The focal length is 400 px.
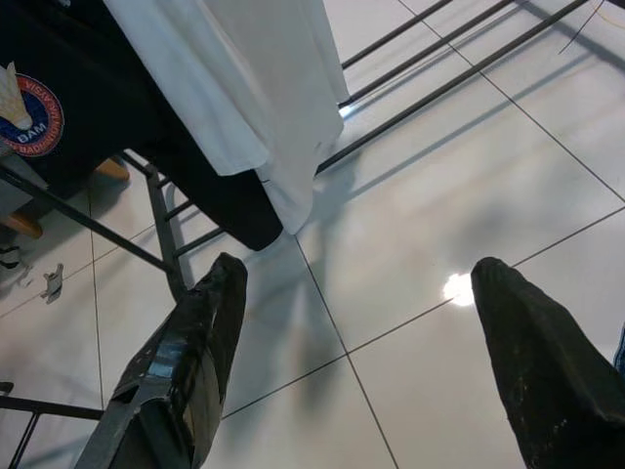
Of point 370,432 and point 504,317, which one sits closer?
point 504,317

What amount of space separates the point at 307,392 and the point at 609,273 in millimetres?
541

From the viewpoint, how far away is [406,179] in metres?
0.84

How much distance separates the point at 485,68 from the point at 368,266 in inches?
20.48

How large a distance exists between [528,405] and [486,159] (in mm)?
799

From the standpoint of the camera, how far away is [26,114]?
1.391 feet

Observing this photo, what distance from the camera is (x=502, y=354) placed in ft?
0.28

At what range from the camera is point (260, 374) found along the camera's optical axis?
0.76 metres

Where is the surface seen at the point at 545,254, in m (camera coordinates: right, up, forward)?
(0.391, -0.036, 0.665)

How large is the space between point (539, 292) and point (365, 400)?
25.87 inches

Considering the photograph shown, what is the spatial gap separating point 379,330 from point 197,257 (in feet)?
1.57

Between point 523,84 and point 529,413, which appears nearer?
point 529,413

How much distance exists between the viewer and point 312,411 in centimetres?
70.0

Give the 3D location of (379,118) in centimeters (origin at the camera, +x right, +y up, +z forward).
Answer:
(15.1, 26.8, 92.3)

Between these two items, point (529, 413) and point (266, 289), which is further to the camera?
point (266, 289)

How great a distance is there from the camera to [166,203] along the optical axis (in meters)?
1.08

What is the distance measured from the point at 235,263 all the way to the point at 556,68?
94.9 centimetres

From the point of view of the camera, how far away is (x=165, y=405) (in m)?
0.06

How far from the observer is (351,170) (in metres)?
0.90

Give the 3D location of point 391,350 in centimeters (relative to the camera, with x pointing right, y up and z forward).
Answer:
(13.4, -20.7, 69.6)

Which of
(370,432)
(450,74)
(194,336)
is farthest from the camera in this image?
(450,74)

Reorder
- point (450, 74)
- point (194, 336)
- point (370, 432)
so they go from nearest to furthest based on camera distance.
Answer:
point (194, 336) → point (370, 432) → point (450, 74)

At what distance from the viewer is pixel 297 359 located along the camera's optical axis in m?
0.75
